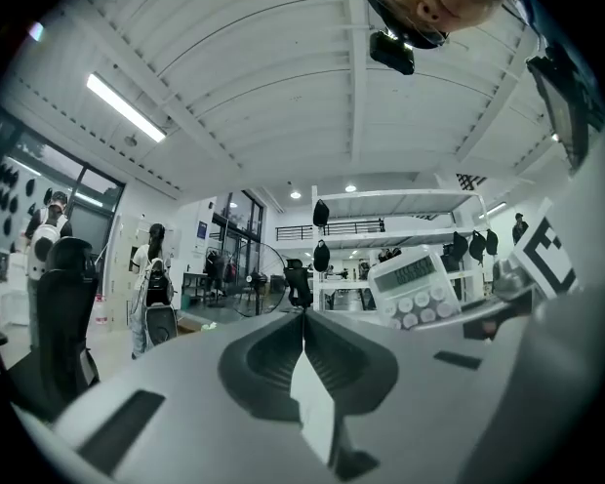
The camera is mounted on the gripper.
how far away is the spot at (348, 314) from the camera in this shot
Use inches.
57.2 inches
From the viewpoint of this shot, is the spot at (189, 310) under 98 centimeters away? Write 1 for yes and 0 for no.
0
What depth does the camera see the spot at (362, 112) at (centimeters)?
119.9 centimeters
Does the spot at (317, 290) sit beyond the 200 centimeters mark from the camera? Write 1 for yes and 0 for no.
0
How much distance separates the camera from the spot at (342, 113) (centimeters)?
139.1 centimeters
